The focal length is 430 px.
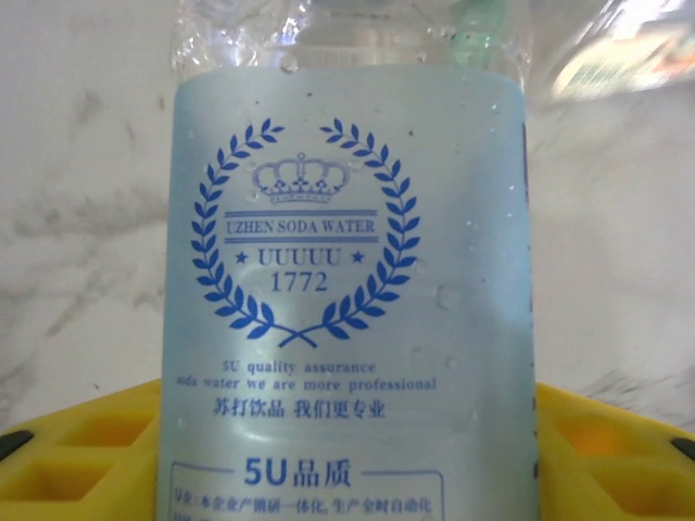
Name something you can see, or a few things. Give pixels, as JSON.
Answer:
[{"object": "clear bottle", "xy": [348, 271]}]

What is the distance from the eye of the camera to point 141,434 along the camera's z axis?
6.5cm

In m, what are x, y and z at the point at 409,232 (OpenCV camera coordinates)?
(0.009, -0.004, 0.060)

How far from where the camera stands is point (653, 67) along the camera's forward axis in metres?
0.164

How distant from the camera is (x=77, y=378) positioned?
0.136 m

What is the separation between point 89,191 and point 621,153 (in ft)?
0.709

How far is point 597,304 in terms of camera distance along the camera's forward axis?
164 mm

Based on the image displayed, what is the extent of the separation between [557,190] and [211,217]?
0.158 m

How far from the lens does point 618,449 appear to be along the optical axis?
68 millimetres

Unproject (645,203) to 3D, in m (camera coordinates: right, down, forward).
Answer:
(0.127, -0.023, 0.179)

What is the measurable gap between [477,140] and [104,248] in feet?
0.442

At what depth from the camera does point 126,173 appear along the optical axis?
0.510 ft

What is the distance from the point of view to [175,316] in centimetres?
6.2

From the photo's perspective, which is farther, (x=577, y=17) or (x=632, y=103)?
(x=632, y=103)

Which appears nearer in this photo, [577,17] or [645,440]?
[645,440]

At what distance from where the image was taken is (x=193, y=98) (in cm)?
6.6

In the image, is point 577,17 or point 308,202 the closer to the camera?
point 308,202
